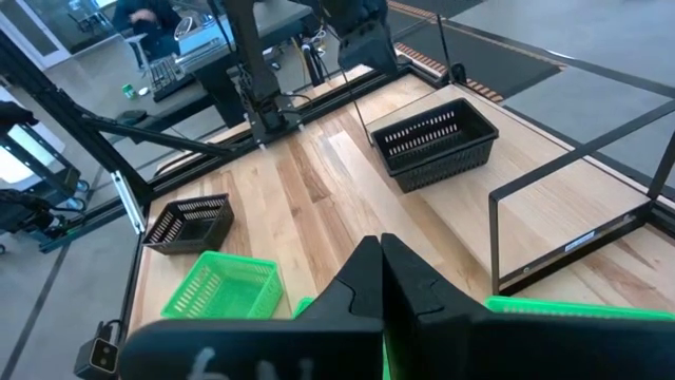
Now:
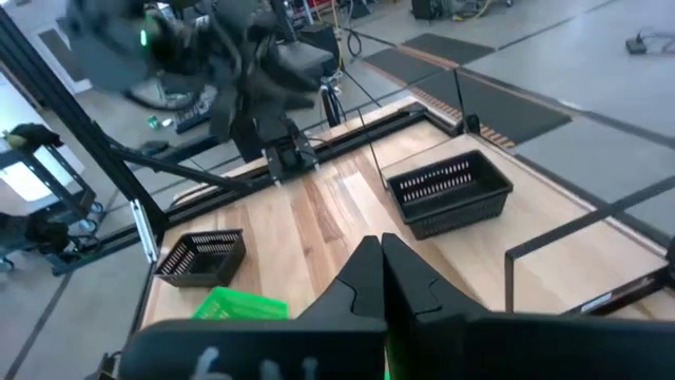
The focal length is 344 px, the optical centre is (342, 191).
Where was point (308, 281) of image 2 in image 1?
[297, 240]
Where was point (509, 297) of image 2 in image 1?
[494, 238]
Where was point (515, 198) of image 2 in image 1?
[500, 145]
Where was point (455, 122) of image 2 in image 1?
[440, 74]
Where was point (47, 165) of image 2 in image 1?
[25, 144]
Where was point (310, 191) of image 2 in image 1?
[295, 152]
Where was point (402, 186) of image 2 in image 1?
[387, 139]
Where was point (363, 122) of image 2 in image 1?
[346, 80]
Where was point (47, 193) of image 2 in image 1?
[29, 174]
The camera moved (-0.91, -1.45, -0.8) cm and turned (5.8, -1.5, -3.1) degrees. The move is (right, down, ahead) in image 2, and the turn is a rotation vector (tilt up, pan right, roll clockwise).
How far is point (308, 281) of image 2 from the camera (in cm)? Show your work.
Same point in image 1: (297, 240)
Lens distortion: small
Corrected for the turn = (297, 240) rotated by (-5.8, 1.5, 3.1) degrees = (302, 274)
Parallax in y = 274 − 281 = -7 px, too small to triangulate
Depth ≈ 57.7 cm
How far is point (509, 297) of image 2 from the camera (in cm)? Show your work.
Same point in image 1: (494, 238)
Lens distortion: small
Corrected for the turn = (494, 238) rotated by (-5.8, 1.5, 3.1) degrees = (504, 284)
Parallax in y = 284 − 297 = -13 px
Pixels from centre = 284 − 191 = 93 px
Depth = (focal length × move down − pixels from centre × move ahead) / parallax = (344 × (-1.45) − 93 × (-0.8)) / (-13) = (-498.8 − (-74.4)) / (-13) = -424.4 / (-13) = 32.6 cm
